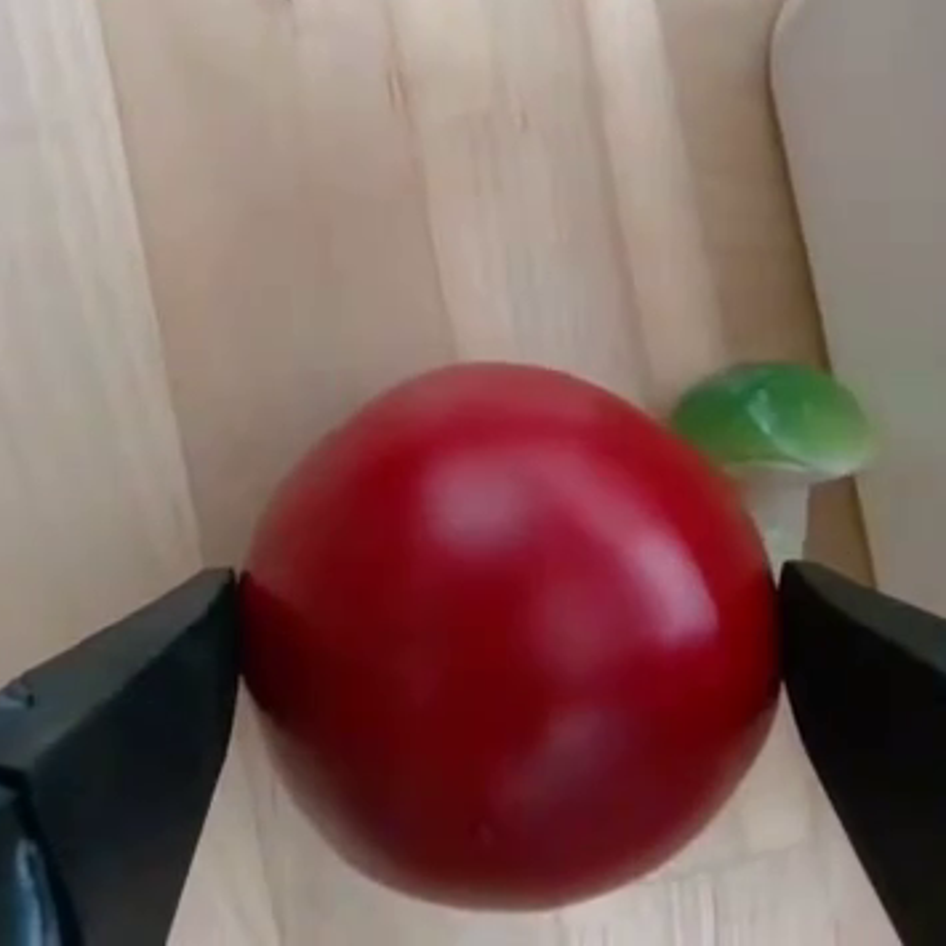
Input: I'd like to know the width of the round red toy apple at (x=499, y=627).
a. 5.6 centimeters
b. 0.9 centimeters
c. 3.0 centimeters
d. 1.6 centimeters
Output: a.
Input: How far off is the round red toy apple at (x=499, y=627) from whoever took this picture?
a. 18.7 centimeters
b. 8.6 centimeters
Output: b.
